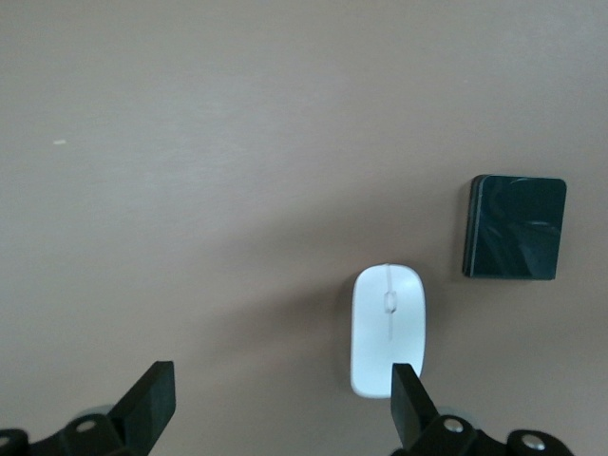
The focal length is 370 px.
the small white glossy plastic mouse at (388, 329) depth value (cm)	29
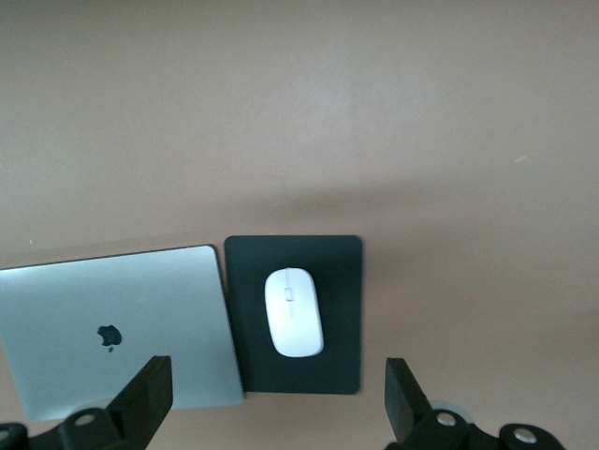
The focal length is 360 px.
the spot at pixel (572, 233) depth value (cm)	40
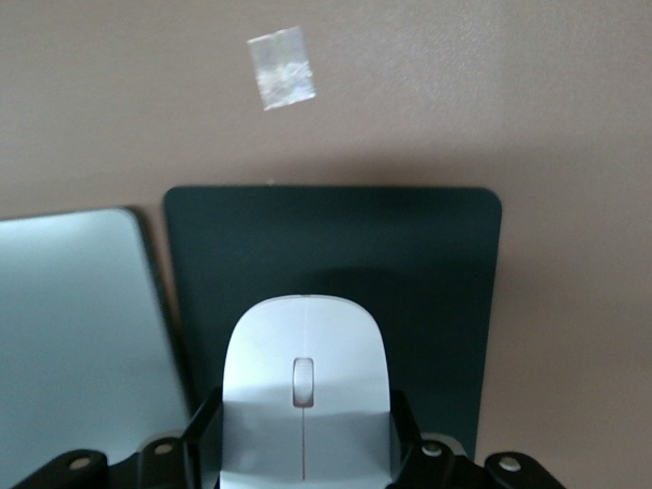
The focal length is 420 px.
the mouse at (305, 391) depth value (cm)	14
